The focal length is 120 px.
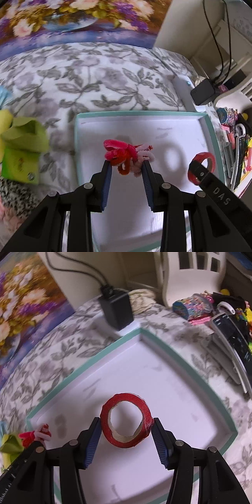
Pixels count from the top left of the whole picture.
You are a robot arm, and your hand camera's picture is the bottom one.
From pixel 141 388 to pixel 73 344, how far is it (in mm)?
196

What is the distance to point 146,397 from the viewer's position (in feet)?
0.56

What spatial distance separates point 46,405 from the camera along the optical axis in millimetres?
187

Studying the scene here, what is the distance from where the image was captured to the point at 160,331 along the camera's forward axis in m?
0.22

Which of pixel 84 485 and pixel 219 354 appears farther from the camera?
pixel 219 354

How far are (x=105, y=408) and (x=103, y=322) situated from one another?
7.54 inches

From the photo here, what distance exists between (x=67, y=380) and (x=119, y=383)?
0.09 meters

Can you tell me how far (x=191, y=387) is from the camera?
0.16 meters

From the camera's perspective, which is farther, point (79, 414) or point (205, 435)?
point (79, 414)

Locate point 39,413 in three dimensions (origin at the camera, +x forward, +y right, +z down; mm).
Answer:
(187, -176, 68)

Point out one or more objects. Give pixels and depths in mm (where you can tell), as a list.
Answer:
- black adapter [116, 307]: 159 mm
- remote [239, 349]
- red tape roll [126, 439]: 112 mm

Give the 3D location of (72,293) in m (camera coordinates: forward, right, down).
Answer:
(0.315, -0.189, -0.310)

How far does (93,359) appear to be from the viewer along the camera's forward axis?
0.621 ft

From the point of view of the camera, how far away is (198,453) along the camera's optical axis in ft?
0.20

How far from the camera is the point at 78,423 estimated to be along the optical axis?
173 millimetres

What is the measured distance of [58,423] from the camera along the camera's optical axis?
0.18 meters

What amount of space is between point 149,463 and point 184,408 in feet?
0.30

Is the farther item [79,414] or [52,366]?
[52,366]
